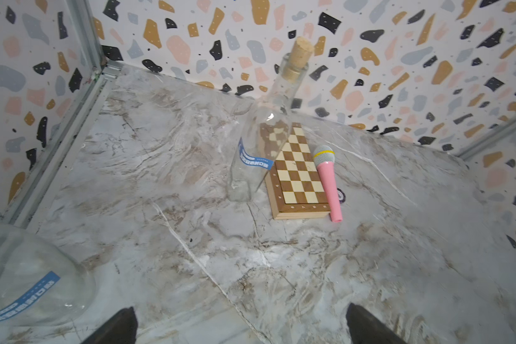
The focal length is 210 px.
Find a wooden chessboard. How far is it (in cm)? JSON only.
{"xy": [295, 190], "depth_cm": 44.3}
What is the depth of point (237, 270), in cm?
37.0
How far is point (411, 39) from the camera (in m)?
0.49
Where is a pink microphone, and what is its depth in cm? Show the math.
Location: (322, 154)
Opposite edges: (322, 145), (332, 221)
Size in pixels = sqrt((332 - 322)^2 + (221 - 145)^2) = 77 px
True size: about 16.8 cm
Distance = focal length * true size / size in pixels = 210 * 16.8 / 77 = 45.8 cm
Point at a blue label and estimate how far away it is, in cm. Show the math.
Location: (253, 161)
Opposite edges: (238, 147), (268, 169)
Size in pixels = sqrt((268 - 238)^2 + (169 - 147)^2) = 37 px
True size: about 5.7 cm
Distance = focal length * true size / size in pixels = 210 * 5.7 / 37 = 32.4 cm
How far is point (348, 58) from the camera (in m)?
0.53
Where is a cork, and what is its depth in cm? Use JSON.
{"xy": [301, 51], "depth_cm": 21.4}
